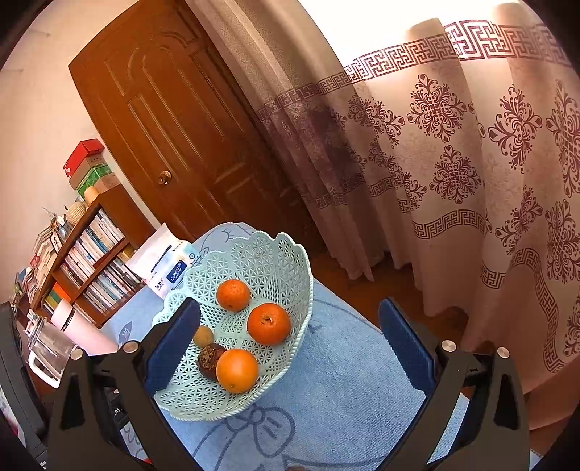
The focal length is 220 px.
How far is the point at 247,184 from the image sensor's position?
1.17 m

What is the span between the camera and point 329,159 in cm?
72.5

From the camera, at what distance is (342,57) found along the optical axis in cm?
39.2

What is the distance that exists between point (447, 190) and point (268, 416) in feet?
1.76

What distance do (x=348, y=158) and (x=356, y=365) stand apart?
73.5cm

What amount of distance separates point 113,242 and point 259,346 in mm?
1198

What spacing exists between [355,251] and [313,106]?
596mm

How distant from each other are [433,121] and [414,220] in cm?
24.8

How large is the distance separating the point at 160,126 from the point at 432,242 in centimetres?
126.8

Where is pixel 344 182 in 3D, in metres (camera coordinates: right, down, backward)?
(0.207, -0.203, -0.782)

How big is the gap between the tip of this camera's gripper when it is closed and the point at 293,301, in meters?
0.09

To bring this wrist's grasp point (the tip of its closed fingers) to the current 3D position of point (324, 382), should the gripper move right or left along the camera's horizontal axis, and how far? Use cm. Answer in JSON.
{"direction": "right", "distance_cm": 2.8}

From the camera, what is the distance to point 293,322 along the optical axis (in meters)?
0.19

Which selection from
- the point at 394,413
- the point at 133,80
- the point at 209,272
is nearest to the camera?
the point at 394,413

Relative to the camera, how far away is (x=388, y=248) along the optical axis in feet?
3.16

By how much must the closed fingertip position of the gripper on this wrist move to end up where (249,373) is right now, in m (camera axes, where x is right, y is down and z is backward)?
(-0.032, 0.074, -0.026)

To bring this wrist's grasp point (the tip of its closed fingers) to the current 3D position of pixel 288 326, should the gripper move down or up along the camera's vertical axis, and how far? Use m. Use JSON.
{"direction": "down", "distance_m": 0.042}

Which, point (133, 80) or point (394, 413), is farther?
point (133, 80)

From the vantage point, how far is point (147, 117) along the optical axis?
87.6 cm

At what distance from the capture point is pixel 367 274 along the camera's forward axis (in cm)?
95.6

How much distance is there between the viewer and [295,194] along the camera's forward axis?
1.25 meters

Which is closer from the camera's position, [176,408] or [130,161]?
[176,408]

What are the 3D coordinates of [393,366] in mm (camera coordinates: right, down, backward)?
(77, 94, -129)

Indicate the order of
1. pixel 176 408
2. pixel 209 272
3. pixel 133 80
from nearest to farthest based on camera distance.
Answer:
pixel 176 408 → pixel 209 272 → pixel 133 80

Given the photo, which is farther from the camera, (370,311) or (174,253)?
(370,311)

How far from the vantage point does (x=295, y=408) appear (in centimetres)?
13.7

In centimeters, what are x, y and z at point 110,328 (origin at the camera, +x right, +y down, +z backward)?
(-47.6, 24.4, -41.8)
